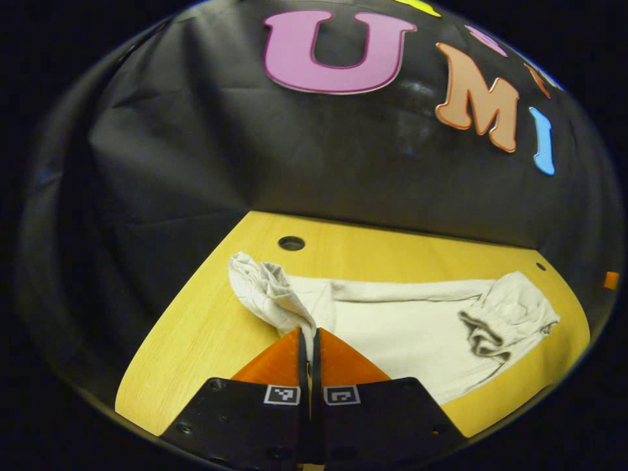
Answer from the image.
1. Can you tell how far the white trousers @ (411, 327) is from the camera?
approximately 23.2cm
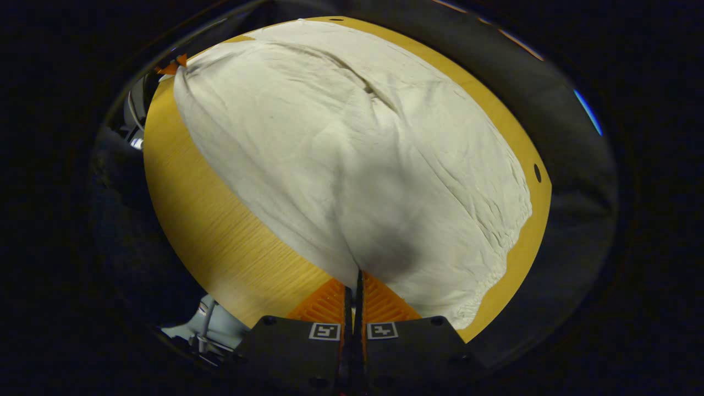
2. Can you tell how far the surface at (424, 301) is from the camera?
approximately 16.0cm
